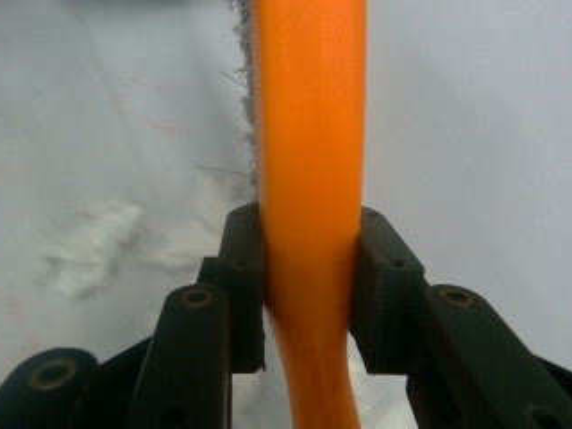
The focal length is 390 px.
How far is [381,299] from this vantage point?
3.02 inches

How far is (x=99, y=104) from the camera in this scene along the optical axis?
9.00 inches

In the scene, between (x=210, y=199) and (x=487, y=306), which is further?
(x=210, y=199)

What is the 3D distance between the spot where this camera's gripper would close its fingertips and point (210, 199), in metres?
0.111

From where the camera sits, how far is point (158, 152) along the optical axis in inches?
8.69

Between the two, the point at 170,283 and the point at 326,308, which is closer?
the point at 326,308

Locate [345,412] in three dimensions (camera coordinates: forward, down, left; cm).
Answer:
(9.7, 4.9, -1.5)

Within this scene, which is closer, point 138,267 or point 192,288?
point 192,288

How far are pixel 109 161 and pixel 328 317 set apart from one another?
180 mm

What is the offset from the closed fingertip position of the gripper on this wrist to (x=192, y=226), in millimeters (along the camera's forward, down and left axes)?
(94, 0, 54)

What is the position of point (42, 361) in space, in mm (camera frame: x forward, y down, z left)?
(57, 23, 37)

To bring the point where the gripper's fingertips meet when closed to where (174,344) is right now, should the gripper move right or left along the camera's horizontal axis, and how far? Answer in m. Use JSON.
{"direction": "left", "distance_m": 0.020}

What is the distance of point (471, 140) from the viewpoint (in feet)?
0.724

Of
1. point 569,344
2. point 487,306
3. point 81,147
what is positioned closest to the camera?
point 487,306

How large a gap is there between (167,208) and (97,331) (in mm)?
74

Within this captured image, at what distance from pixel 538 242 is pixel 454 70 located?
4.20 inches

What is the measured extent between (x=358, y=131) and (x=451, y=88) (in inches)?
6.92

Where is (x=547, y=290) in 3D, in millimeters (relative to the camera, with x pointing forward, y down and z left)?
(201, 38, -132)

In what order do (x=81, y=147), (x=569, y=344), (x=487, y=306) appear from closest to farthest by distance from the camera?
(x=487, y=306), (x=569, y=344), (x=81, y=147)

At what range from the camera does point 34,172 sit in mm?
218

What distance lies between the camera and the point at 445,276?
203 millimetres

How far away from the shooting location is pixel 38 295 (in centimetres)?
20.1

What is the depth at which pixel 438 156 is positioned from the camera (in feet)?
0.716

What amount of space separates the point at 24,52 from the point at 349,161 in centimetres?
25.4

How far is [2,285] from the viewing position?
0.665 feet

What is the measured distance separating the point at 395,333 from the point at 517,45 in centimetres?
23.0

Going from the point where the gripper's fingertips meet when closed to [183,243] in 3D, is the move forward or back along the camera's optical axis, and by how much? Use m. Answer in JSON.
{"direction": "forward", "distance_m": 0.089}
